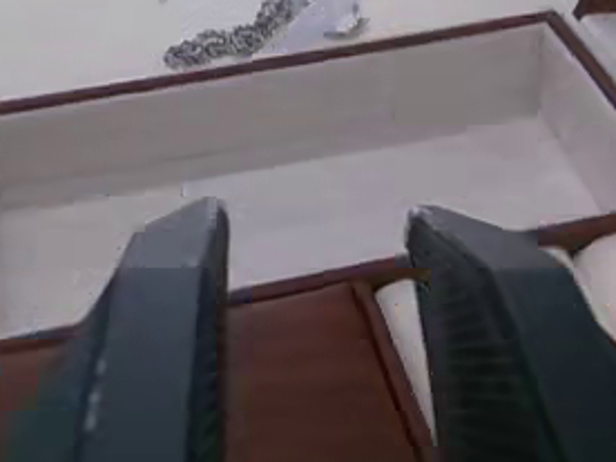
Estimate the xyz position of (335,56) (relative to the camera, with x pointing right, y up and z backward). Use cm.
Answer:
(0.6, 4.1, -20.5)

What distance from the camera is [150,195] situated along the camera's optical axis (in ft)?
0.701

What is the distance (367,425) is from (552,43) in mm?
117

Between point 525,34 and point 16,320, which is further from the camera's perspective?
point 525,34

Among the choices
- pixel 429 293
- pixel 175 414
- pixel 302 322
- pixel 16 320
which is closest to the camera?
pixel 175 414

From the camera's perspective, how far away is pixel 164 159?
21.4 centimetres

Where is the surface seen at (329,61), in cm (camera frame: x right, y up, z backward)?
(0.5, 4.0, -20.5)

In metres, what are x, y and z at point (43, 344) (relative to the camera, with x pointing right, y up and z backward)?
(-0.046, -0.020, -0.150)

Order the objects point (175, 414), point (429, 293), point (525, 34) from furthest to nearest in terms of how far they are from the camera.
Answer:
point (525, 34)
point (429, 293)
point (175, 414)

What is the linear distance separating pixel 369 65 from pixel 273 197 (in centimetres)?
3.9

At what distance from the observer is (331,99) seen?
0.213 meters

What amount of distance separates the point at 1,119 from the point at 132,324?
133mm

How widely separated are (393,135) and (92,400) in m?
0.171

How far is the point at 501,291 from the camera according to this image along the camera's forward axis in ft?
0.250

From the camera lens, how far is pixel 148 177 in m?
0.215

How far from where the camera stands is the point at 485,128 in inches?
9.19

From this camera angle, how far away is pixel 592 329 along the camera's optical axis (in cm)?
7.2

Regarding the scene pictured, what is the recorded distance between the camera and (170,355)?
0.069 metres

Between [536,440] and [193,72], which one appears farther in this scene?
[193,72]

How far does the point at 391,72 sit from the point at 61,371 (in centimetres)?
15.7

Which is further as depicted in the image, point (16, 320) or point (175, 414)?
point (16, 320)

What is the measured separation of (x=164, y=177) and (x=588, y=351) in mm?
157

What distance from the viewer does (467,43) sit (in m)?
0.212
